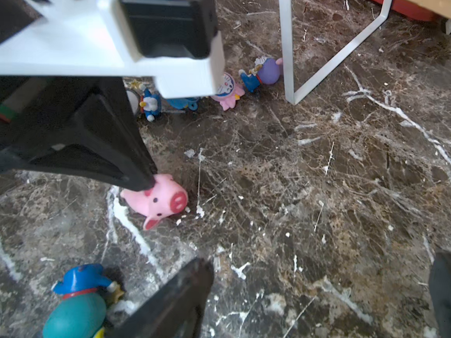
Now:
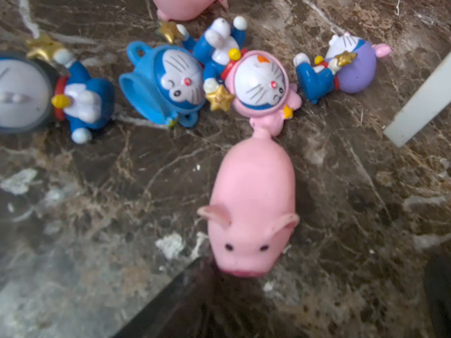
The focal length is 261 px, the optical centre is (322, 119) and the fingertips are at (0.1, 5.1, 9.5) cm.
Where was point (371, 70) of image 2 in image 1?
[277, 70]
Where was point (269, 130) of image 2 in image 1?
[229, 105]
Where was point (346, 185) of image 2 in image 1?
[266, 124]
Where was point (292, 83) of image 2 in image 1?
[237, 83]
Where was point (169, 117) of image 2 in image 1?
[184, 106]
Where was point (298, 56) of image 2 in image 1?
[239, 71]
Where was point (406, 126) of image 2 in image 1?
[299, 94]
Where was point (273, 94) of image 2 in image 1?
[226, 88]
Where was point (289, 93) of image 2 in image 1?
[236, 87]
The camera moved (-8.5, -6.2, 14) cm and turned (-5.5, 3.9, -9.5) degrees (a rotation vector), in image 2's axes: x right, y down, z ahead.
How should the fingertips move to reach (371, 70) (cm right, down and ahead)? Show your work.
In image 1: (277, 70)
Lens distortion: small
Corrected for the turn = (277, 70) rotated by (5.5, -3.9, 9.5) degrees = (268, 34)
Parallax in x = 268 - 371 = -103 px
Pixels from centre = 268 - 322 = -54 px
Depth = (focal length * move right - pixels from centre * move ahead) / parallax = (261 * (-8.5) - (-54) * 14) / (-103) = (-2218.5 - (-756)) / (-103) = -1462.5 / (-103) = 14.2 cm
Right of the camera: about 2.7 cm
Down from the camera: about -2.5 cm
From the fingertips = (right, down, depth) - fingertips = (2.7, -2.5, 14.2) - (0.1, 5.1, 9.5) = (2.6, -7.6, 4.7) cm
Between the fingers? no
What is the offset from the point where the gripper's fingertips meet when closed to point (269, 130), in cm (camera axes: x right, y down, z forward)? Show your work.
In image 1: (229, 105)
Lens distortion: small
Corrected for the turn = (229, 105) rotated by (5.5, -3.9, 9.5) degrees = (213, 62)
Parallax in y = 62 - 130 = -68 px
Pixels from centre = 62 - 119 = -57 px
Depth = (focal length * move down - pixels from centre * move ahead) / parallax = (261 * (-6.2) - (-57) * 14) / (-68) = (-1618.2 - (-798)) / (-68) = -820.2 / (-68) = 12.1 cm
Right of the camera = (x - centre x) * depth / focal length = (269 - 322) * 12.1 / 261 = -2.5 cm
Down from the camera = (y - centre y) * depth / focal length = (130 - 119) * 12.1 / 261 = 0.5 cm
From the fingertips = (right, down, depth) - fingertips = (-2.5, 0.5, 12.1) - (0.1, 5.1, 9.5) = (-2.6, -4.6, 2.6) cm
Between the fingers? no
